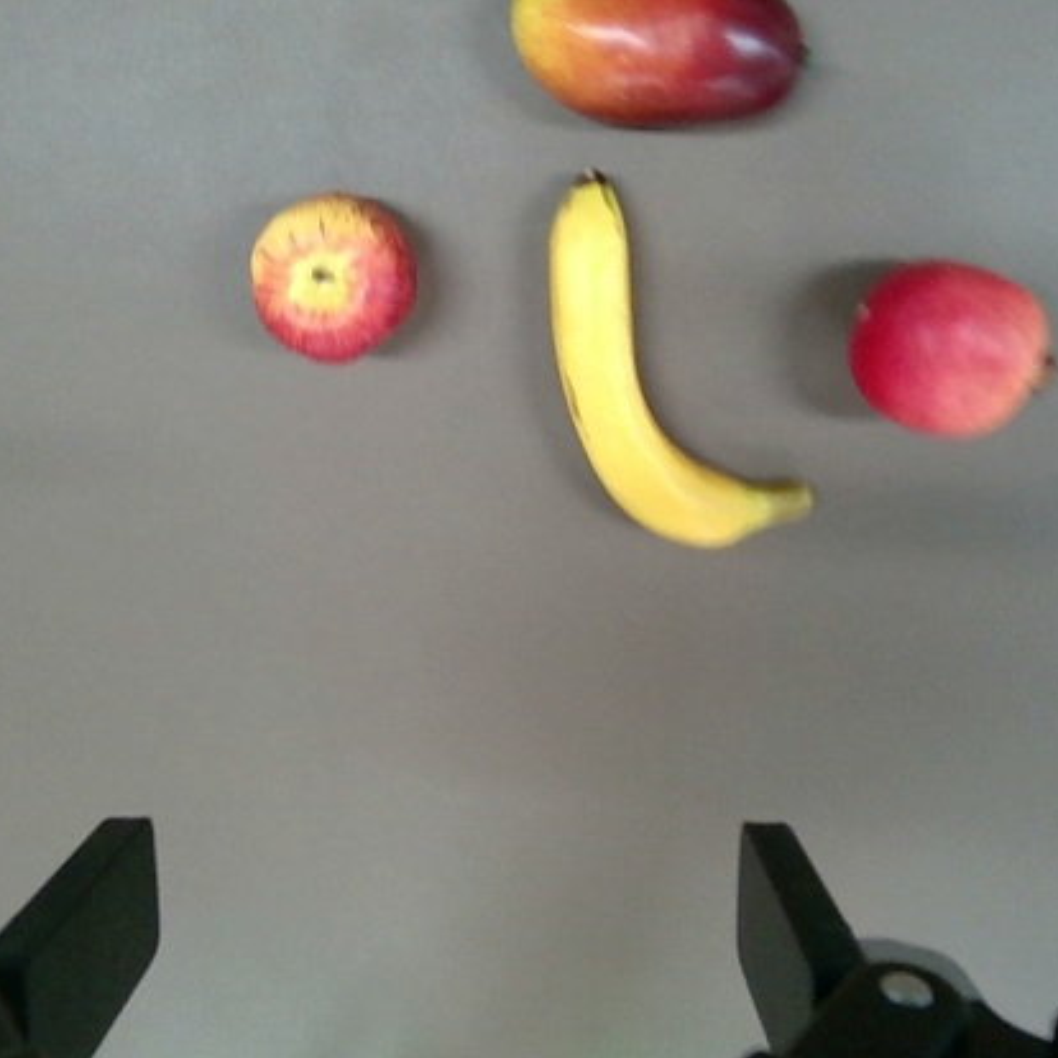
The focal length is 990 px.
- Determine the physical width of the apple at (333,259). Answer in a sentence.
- Width-wise, the apple at (333,259) comes in at 70 mm.
